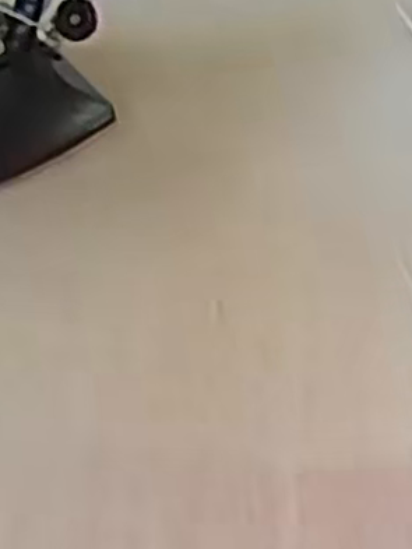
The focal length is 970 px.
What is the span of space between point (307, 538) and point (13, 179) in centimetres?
25.9

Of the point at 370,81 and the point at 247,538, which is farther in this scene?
the point at 370,81

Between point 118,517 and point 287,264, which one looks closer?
point 118,517

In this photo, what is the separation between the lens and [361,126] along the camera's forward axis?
61.7 cm

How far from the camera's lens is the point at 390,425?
19.09 inches

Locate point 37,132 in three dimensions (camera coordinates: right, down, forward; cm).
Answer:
(-9.9, -8.3, 56.5)

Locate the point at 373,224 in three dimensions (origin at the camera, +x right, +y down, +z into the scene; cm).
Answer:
(9.8, -2.9, 57.3)

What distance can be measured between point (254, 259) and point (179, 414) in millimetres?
114

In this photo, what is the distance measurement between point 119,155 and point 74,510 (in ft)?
0.720

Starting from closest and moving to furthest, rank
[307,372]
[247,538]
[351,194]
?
[247,538]
[307,372]
[351,194]

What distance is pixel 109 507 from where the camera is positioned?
17.58 inches

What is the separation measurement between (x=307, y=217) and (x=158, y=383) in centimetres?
14.8

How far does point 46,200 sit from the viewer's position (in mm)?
544

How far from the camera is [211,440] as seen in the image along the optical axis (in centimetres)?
47.1

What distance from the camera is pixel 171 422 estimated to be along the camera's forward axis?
476mm

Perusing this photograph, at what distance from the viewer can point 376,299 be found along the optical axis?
21.22 inches

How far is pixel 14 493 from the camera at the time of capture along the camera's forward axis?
441 millimetres

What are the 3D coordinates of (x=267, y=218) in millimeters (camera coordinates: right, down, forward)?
(36, -33, 570)

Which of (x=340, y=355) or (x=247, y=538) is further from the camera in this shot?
(x=340, y=355)

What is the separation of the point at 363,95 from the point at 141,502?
12.27 inches

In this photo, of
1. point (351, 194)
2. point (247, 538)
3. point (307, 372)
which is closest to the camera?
point (247, 538)

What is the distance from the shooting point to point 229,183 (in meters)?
0.578

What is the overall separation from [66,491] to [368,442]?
149 mm
